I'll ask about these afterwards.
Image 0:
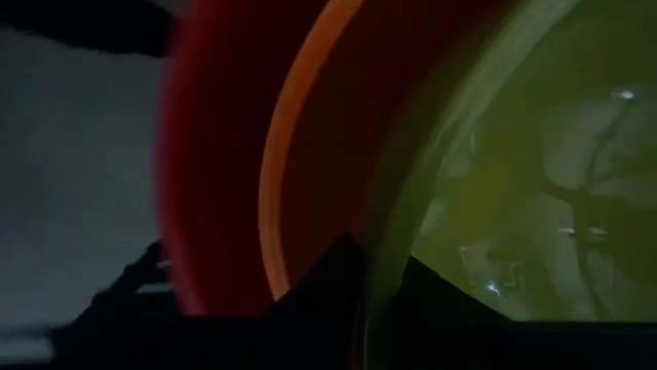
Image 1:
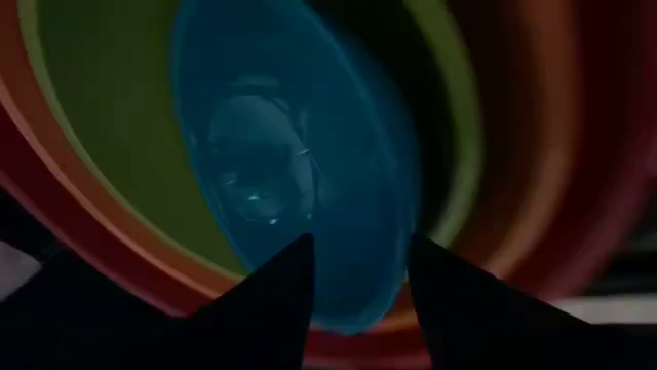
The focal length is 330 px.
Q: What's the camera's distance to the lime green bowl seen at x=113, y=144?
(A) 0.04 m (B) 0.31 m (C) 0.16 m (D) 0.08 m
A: C
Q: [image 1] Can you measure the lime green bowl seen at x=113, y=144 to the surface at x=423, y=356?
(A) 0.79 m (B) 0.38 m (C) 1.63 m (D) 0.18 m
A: D
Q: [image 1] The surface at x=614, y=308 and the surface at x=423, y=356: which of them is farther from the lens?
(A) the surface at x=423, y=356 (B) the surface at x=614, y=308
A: B
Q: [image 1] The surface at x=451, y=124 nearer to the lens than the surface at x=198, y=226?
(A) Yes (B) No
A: A
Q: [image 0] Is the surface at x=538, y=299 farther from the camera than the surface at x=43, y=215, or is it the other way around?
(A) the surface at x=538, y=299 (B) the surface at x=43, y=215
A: B
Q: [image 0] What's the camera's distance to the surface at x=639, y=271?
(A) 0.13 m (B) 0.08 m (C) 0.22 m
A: A
